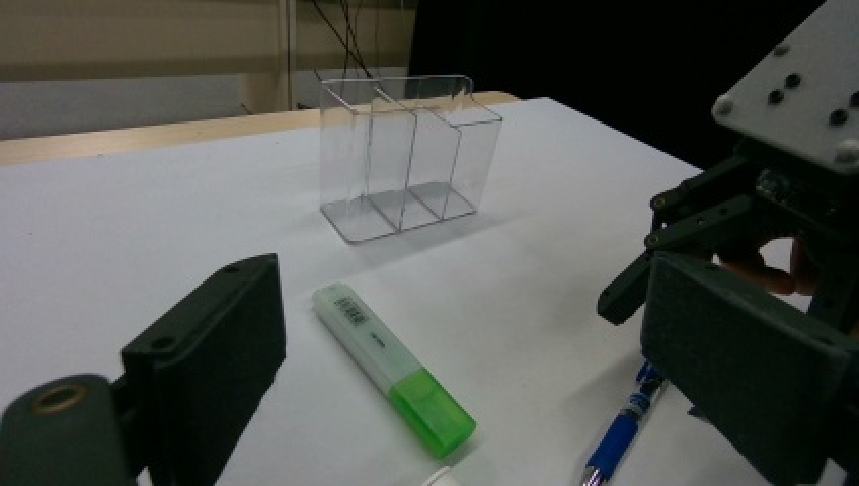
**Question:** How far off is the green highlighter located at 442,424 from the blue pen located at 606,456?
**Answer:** about 3.2 inches

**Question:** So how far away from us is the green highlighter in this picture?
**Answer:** about 8.0 inches

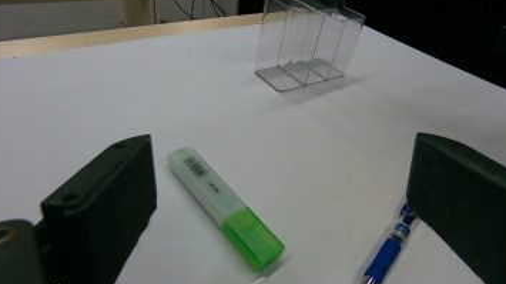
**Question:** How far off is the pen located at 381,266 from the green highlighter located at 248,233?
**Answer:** about 3.6 inches

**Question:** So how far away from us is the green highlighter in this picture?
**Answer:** about 8.1 inches

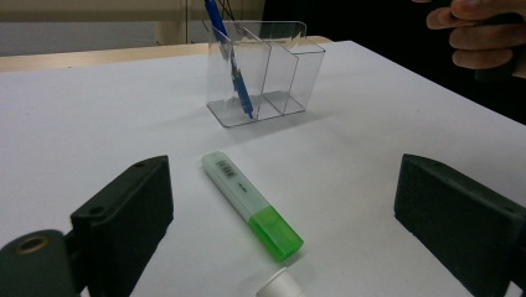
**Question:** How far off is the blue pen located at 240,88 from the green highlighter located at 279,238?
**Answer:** about 6.4 inches

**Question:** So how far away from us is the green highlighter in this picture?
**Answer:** about 7.9 inches

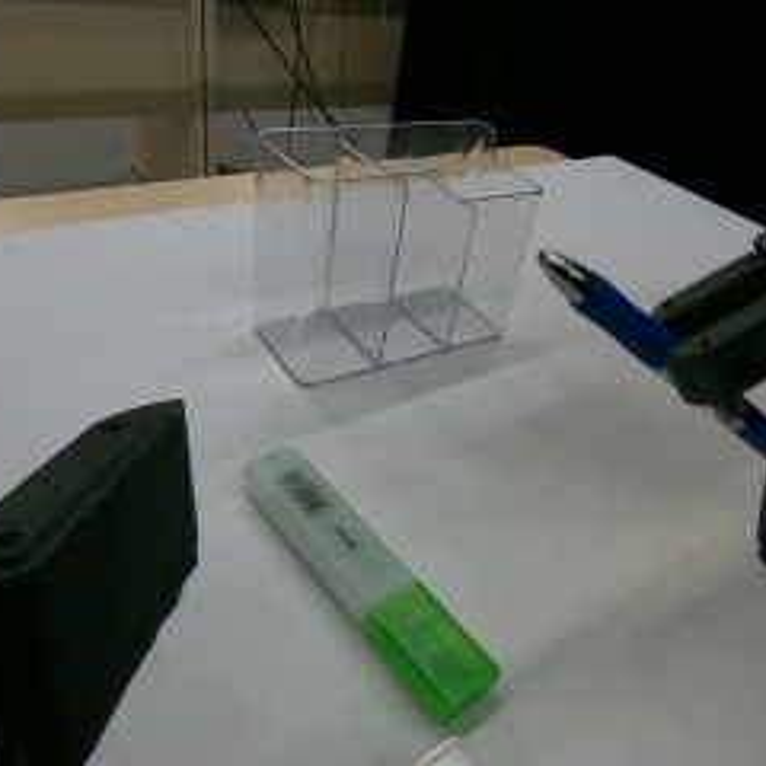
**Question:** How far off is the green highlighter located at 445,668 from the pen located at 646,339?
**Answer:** about 4.4 inches

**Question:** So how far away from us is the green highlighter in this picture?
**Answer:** about 8.1 inches

